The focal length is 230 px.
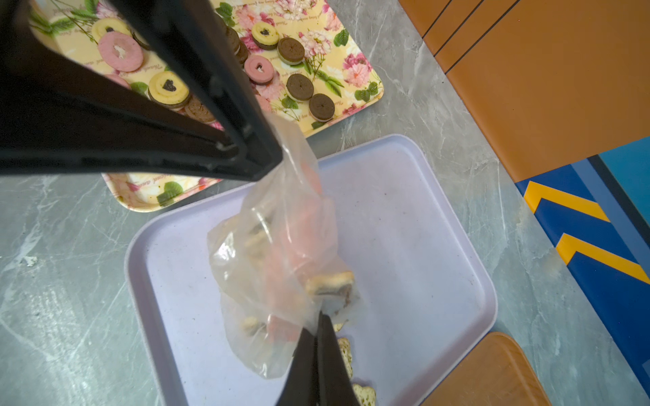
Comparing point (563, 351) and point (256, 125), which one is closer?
point (256, 125)

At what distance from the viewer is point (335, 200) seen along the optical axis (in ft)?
0.78

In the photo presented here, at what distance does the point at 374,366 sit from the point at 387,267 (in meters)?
0.08

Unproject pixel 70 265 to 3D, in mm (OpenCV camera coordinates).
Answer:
(-178, 45, 163)

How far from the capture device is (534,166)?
0.34 meters

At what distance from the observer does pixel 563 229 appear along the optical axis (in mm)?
333

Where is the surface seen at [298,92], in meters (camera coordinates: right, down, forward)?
(-0.021, -0.108, 0.248)

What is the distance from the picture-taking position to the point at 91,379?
0.493ft

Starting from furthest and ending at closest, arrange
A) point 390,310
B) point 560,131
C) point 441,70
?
point 441,70, point 560,131, point 390,310

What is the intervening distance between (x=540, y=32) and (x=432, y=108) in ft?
0.46

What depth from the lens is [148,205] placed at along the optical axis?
178 millimetres

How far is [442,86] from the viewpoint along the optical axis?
1.150 ft

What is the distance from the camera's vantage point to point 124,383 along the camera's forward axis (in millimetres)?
154

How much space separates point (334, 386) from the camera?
0.06 m

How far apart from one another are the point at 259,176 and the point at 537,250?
0.40 meters

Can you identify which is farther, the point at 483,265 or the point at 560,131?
the point at 560,131

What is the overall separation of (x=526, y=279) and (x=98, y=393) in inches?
17.14
